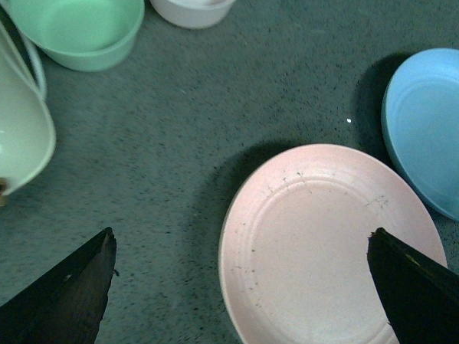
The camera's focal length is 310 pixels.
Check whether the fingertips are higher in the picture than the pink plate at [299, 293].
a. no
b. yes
b

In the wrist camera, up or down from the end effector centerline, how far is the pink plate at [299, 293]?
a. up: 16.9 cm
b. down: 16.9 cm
b

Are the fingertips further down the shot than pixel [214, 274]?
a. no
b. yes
a

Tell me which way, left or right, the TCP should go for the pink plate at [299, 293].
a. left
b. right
b

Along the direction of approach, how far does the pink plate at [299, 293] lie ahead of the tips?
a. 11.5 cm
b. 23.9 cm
a

